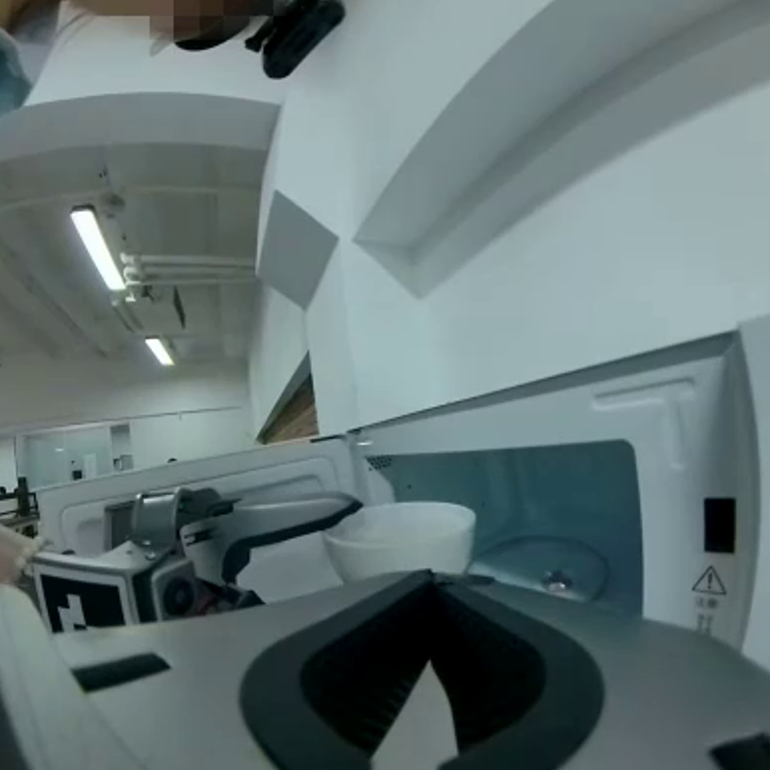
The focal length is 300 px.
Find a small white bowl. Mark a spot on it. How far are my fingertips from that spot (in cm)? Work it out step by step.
Where the fingertips would meet: pixel (414, 567), depth ≈ 10.7 cm
Small white bowl: pixel (370, 529), depth ≈ 19.4 cm
Ahead = object depth - fingertip depth = 19.4 - 10.7 = 8.7 cm
Right of the fingertips ≈ -3.5 cm
Down from the fingertips ≈ 1.7 cm
Total distance = sqrt(ahead^2 + right^2 + down^2) = sqrt(8.7^2 + (-3.5)^2 + 1.7^2) = 9.5 cm
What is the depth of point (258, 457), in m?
0.276
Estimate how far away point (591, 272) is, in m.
0.359
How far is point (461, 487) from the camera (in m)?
0.426
